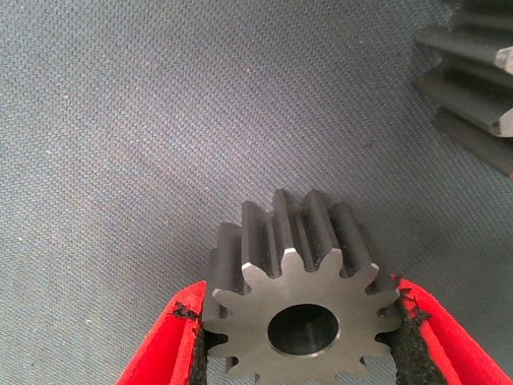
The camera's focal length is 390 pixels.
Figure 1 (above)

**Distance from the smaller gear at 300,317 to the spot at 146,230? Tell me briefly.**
Around 43 mm, point to point.

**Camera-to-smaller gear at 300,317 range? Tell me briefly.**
Approximately 90 mm.

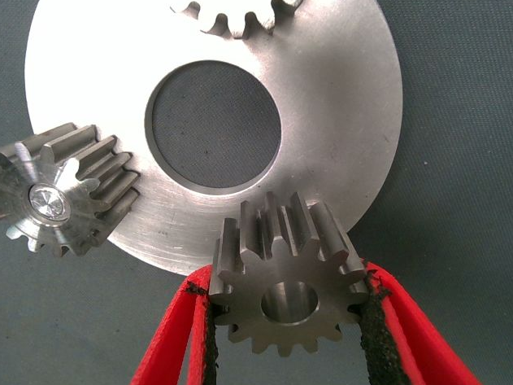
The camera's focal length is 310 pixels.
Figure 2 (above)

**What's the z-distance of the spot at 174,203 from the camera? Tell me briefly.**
Roughly 128 mm from the viewpoint.

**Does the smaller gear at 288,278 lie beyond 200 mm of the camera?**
Nope

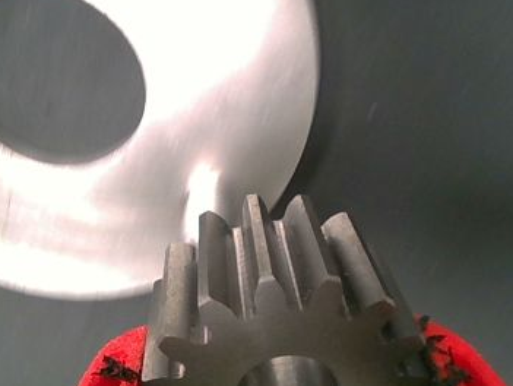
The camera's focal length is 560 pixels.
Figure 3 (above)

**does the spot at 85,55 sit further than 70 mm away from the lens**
Yep

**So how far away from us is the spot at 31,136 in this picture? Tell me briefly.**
Maybe 154 mm.

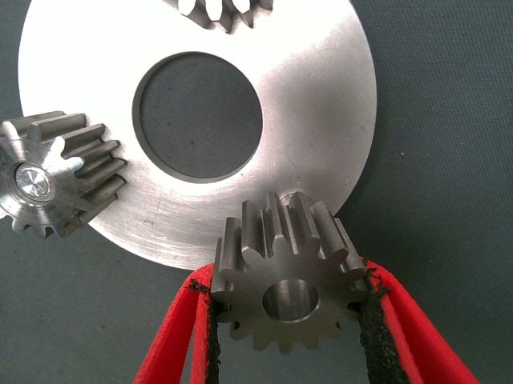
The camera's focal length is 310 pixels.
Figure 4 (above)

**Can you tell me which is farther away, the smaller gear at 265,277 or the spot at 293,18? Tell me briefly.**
Farther: the spot at 293,18

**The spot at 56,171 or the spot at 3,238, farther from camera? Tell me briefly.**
It would be the spot at 3,238.

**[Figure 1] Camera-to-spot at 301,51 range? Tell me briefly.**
80 mm from the camera.

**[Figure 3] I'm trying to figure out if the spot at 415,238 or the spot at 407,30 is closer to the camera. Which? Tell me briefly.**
I'd say the spot at 407,30.

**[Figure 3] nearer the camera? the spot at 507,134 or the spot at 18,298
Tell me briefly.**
I'd say the spot at 507,134.

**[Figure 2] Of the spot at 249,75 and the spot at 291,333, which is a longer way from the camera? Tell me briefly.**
The spot at 249,75, I'd say.

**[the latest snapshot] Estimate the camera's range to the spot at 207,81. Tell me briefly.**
Close to 120 mm.

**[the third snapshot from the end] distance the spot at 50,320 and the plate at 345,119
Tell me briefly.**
About 182 mm, straight-line.

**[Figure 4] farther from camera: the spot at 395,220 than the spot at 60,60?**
Yep

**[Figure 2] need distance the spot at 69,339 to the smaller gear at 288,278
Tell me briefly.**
Roughly 161 mm in a straight line.

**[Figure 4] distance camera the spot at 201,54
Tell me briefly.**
It's 116 mm away.

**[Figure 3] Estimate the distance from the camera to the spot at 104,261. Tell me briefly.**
I'd say 167 mm.

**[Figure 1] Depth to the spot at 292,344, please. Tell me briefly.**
The camera is 85 mm from the spot at 292,344.

